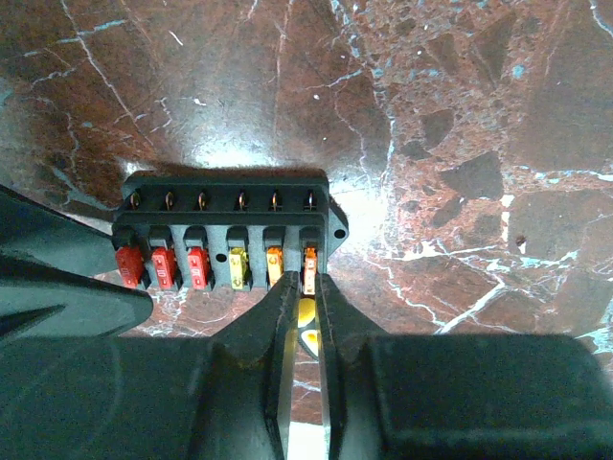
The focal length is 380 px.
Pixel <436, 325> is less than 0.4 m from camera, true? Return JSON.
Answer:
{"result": true}
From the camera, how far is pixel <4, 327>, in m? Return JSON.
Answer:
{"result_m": 0.113}
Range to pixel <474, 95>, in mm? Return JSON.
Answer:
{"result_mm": 150}
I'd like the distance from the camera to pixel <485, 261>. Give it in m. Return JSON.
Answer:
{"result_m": 0.197}
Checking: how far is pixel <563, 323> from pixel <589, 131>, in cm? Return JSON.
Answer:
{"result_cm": 12.1}
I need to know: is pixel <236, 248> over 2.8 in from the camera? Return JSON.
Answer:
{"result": true}
